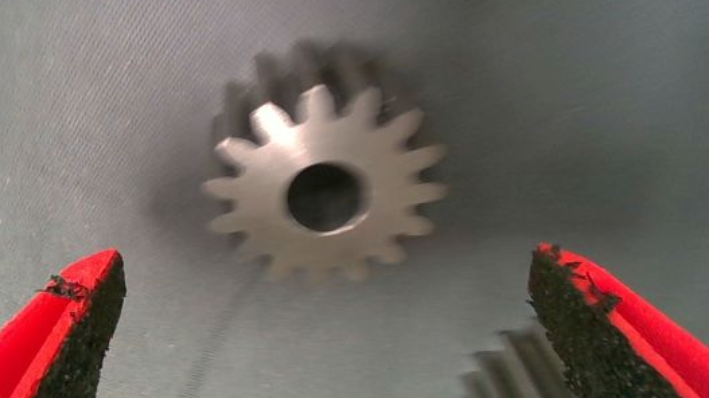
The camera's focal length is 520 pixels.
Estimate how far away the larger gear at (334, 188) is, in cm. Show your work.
True size ≈ 4.6 cm
Edge pixels: (232, 86), (403, 257)
Size in pixels = √((403 − 232)² + (257 − 86)²) = 242 px
Depth = focal length × true size ÷ size in pixels = 520 × 4.6 ÷ 242 = 9.9 cm
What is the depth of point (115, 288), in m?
0.093
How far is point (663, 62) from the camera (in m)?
0.106
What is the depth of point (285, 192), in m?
0.087
